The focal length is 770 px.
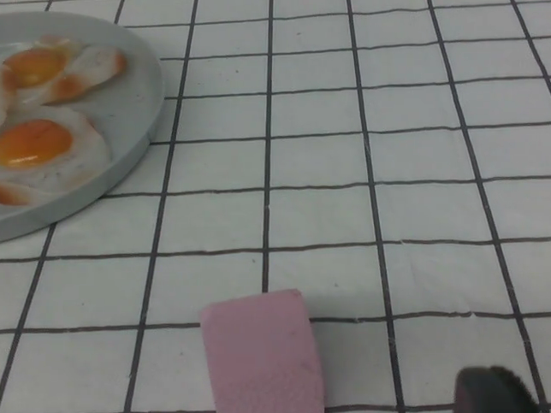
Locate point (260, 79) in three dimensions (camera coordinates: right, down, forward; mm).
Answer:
(-8, -69, 423)

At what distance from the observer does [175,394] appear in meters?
0.274

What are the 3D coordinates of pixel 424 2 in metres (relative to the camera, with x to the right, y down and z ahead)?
(0.089, -0.122, 0.471)

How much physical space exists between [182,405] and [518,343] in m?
0.122

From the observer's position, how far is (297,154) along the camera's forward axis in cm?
37.1

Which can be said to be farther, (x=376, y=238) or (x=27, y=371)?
(x=376, y=238)

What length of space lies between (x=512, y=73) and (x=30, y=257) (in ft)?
0.845

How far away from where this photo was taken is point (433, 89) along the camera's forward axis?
1.325 ft

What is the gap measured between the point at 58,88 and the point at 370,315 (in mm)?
214

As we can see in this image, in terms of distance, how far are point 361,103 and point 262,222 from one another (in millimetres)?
100

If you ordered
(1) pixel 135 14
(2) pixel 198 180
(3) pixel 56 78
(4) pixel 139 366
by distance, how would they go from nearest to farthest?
(4) pixel 139 366 → (2) pixel 198 180 → (3) pixel 56 78 → (1) pixel 135 14

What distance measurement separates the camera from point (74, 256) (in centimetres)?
33.0

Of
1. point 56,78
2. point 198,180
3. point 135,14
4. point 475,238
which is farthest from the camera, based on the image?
point 135,14

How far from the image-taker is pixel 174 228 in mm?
338

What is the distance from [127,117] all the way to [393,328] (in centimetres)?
18.6

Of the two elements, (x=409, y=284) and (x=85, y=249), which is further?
(x=85, y=249)

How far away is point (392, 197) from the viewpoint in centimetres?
34.4

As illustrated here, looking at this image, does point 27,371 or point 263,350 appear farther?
point 27,371

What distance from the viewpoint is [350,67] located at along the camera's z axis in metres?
0.425

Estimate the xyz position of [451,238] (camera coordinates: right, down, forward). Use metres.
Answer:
(0.073, 0.014, 0.322)

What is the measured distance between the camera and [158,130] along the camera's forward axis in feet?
1.295

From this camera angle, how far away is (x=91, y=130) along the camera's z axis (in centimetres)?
38.3

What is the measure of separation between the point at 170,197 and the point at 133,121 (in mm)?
61
